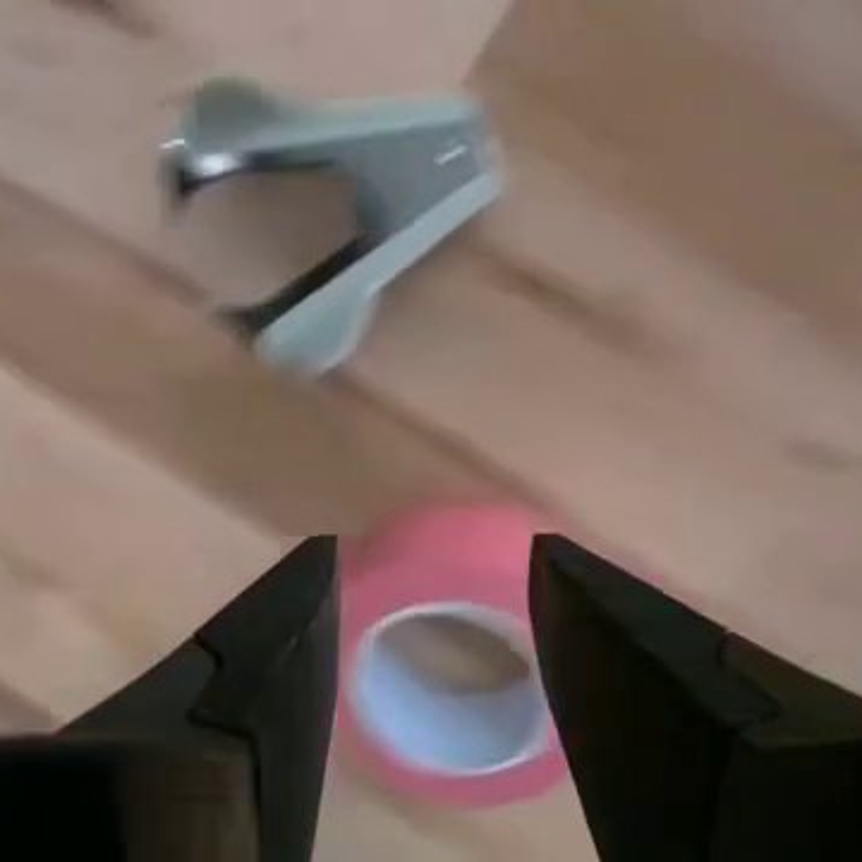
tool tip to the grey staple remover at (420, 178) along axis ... 61 mm
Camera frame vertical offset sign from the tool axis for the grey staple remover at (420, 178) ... Up
